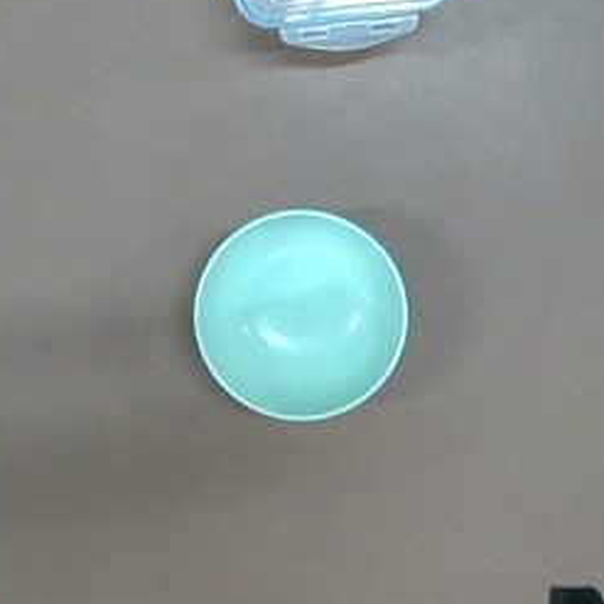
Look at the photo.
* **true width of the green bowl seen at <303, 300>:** 13.9 centimeters
